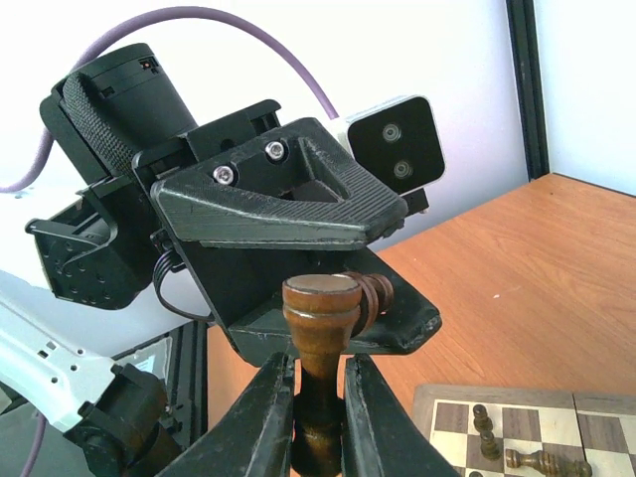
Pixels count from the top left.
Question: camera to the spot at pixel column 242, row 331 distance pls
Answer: approx. 14.6 cm

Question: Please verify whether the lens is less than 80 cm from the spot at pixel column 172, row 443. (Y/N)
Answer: Y

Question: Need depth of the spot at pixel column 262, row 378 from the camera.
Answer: approx. 7.3 cm

